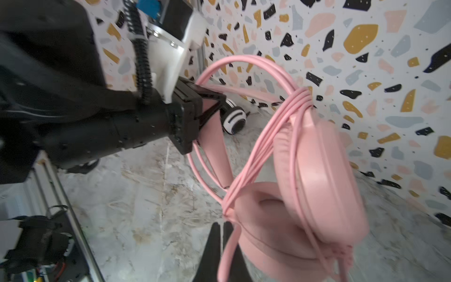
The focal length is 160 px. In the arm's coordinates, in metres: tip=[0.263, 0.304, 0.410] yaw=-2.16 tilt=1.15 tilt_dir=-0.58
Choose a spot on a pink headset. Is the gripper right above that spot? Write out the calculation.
Pink headset: pixel (299, 221)
Spot straight below the gripper: (221, 265)
Error right in the picture ≈ 0.065 m
Error up in the picture ≈ 0.012 m
Picture right, in the arm's axes = (cos(yaw), sin(yaw)) = (cos(-2.16), sin(-2.16)) = (-0.556, -0.831)
Picture up, in the arm's axes = (-sin(yaw), cos(yaw)) = (0.831, -0.556)
Move = error right × picture right + error up × picture up = 0.065 × (-0.556, -0.831) + 0.012 × (0.831, -0.556) = (-0.026, -0.061) m
Goal = tip + move = (0.263, 0.304) + (-0.026, -0.061) = (0.237, 0.243) m
Length of the move = √((-0.026)² + (-0.061)²) = 0.066 m
Lined up (within 0.02 m)? 0.066 ≥ 0.02, so no
